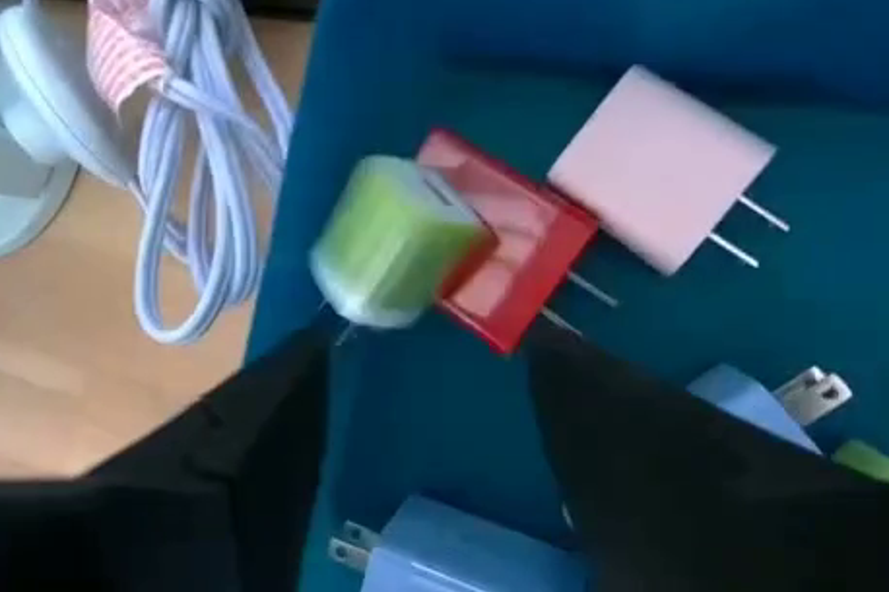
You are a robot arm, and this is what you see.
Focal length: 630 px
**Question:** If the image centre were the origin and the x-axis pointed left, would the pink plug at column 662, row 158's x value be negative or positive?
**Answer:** negative

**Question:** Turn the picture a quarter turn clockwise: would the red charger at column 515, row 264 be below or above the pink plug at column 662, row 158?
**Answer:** above

